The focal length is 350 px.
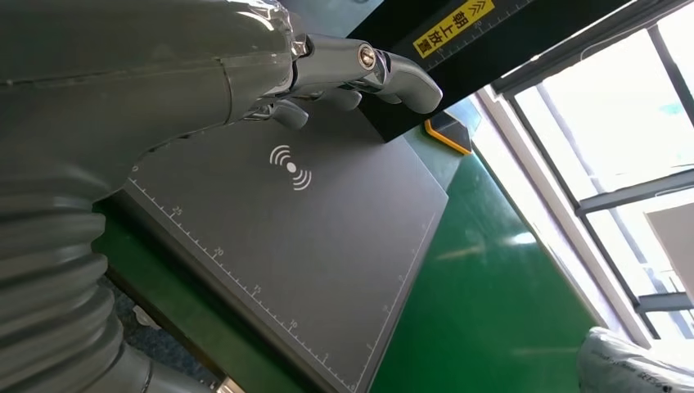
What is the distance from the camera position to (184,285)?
285mm

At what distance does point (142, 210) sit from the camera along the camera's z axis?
0.265m

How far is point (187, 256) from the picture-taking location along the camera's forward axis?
27.7 centimetres

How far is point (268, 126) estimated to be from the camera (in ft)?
1.231

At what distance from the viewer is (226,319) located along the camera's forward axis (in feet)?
0.966
